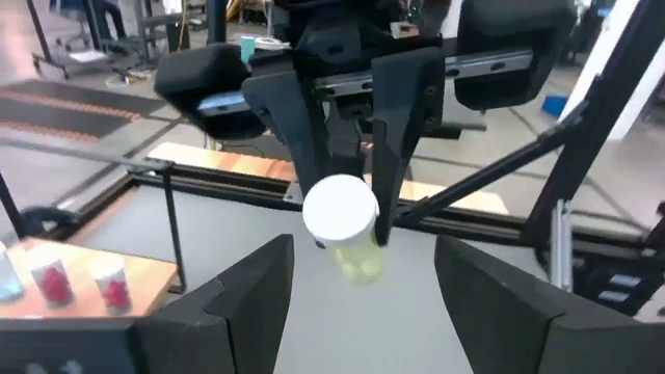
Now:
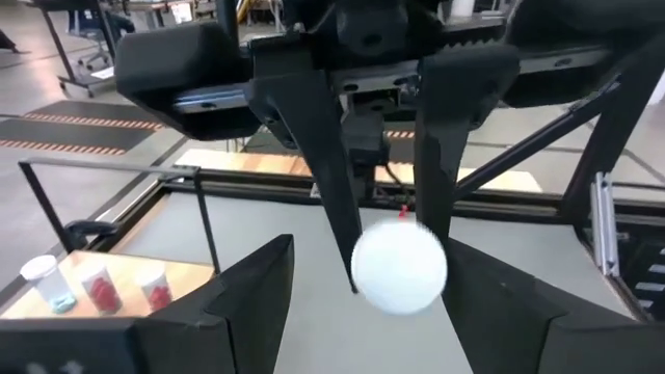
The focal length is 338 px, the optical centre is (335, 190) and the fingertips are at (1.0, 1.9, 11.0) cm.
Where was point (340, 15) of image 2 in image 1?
[309, 32]
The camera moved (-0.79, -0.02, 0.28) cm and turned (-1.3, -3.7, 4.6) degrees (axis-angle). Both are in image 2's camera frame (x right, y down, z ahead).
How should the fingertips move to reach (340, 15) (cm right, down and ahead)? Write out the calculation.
Same point in image 1: (309, 32)
Lens distortion: small
With the camera's turn undone = (309, 32) rotated by (1.3, 3.7, -4.6) degrees = (318, 25)
Disparity in x = 318 - 340 = -22 px
Pixels from centre = 318 - 335 = -17 px
Depth = (focal length · move right - pixels from centre · move ahead) / disparity = (338 · (-0.79) - (-17) · 0.28) / (-22) = (-267.02 - (-4.76)) / (-22) = -262.26 / (-22) = 11.9 cm
Right of the camera = (x - centre x) · depth / focal length = (340 - 335) · 11.9 / 338 = 0.2 cm
Down from the camera = (y - centre y) · depth / focal length = (15 - 190) · 11.9 / 338 = -6.2 cm
From the fingertips = (right, down, depth) - fingertips = (0.2, -6.2, 11.9) - (1.0, 1.9, 11.0) = (-0.8, -8.1, 0.9) cm
Between the fingers? no
